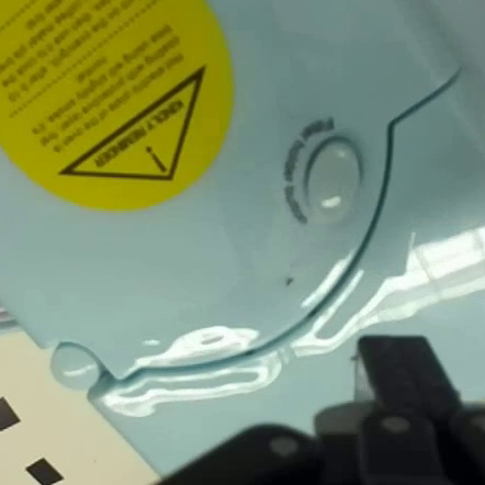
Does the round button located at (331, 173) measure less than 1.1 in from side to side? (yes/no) yes
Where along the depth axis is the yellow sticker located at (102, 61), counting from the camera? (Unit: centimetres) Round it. around 19 cm
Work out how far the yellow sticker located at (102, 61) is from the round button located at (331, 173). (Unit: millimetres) around 60 mm
